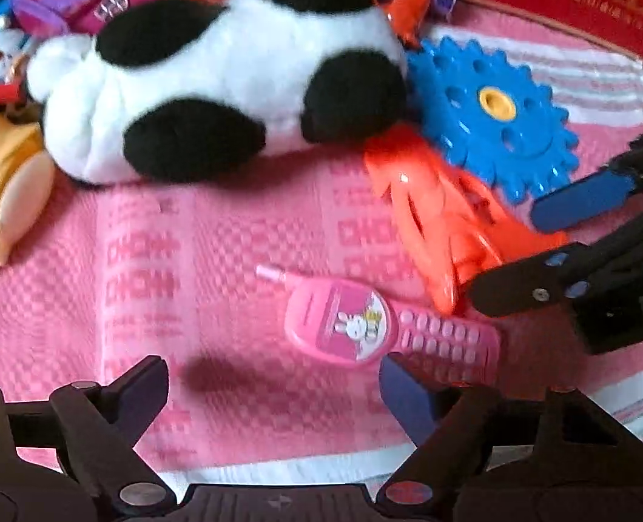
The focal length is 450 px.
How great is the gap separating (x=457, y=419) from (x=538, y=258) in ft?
0.274

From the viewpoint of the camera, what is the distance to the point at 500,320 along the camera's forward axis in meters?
0.208

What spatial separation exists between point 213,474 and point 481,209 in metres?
0.175

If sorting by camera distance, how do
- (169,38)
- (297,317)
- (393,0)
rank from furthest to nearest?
(393,0) → (297,317) → (169,38)

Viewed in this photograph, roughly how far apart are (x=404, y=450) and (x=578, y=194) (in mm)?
143

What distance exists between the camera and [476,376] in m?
0.185

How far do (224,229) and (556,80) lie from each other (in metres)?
0.272

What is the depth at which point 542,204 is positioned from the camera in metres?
0.211

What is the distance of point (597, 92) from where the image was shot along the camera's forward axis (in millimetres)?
299

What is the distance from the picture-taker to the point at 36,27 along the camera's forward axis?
20.1cm

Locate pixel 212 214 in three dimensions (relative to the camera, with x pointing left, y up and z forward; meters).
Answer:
(0.050, 0.022, 0.204)

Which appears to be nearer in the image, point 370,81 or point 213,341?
point 370,81

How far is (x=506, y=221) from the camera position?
0.695 feet

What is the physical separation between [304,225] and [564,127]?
0.202m

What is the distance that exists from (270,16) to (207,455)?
17.6 cm

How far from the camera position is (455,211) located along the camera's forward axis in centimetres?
19.8

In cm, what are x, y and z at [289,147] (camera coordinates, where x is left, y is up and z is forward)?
(1.3, 4.8, 19.0)

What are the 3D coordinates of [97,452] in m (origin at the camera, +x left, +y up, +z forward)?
(0.039, -0.035, 0.069)

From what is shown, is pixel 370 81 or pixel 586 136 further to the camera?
pixel 586 136

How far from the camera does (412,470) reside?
0.070 meters

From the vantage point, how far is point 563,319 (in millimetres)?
213

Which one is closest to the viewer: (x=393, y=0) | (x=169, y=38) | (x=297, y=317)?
(x=169, y=38)

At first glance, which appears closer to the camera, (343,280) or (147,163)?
(147,163)
